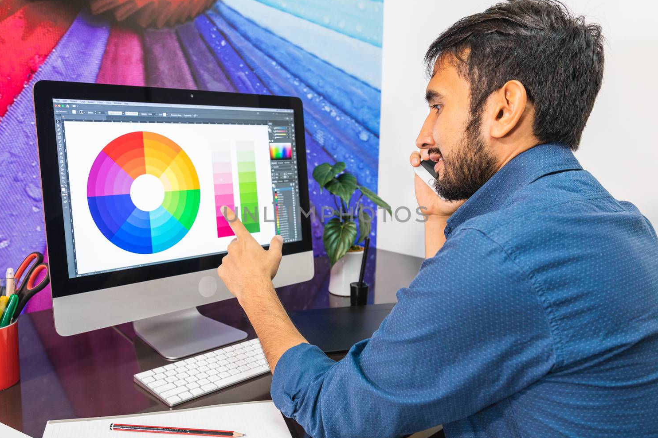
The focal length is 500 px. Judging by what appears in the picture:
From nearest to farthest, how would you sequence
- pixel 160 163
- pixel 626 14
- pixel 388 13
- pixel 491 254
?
pixel 491 254 → pixel 160 163 → pixel 626 14 → pixel 388 13

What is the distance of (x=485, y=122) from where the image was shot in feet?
2.61

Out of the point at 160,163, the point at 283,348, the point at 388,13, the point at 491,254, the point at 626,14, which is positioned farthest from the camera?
the point at 388,13

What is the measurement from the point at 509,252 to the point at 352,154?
1.21 m

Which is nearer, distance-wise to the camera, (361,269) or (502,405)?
(502,405)

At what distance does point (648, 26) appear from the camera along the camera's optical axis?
118 cm

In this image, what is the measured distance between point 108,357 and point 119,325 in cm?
20

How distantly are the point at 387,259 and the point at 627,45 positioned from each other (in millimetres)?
929

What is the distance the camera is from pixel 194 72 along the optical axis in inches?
53.2

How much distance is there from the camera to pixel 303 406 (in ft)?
2.21

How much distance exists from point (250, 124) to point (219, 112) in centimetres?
8

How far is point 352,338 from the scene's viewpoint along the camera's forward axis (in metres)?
1.00

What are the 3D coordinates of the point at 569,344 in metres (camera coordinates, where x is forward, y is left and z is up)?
(0.57, -0.27, -0.14)

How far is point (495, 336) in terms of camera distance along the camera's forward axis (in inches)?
22.4

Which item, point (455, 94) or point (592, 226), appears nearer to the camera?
point (592, 226)

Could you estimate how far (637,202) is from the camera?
126 cm

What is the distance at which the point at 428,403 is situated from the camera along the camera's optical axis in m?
0.59

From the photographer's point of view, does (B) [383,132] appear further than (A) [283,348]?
Yes

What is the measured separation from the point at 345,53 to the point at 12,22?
972 millimetres

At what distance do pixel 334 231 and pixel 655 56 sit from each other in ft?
2.90

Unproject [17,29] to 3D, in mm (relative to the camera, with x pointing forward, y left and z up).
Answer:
(1041, 663, 405)

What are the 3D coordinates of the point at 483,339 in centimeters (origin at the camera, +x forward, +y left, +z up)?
(57, -18, -14)

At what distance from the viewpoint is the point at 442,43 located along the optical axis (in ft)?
2.84
